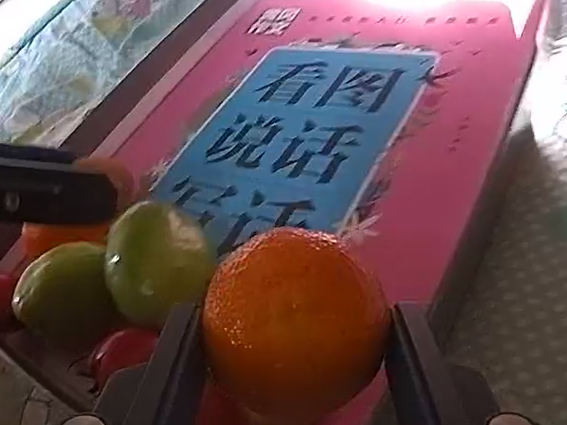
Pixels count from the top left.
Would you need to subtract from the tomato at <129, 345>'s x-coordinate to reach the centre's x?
No.

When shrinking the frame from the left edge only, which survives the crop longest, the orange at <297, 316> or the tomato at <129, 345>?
The orange.

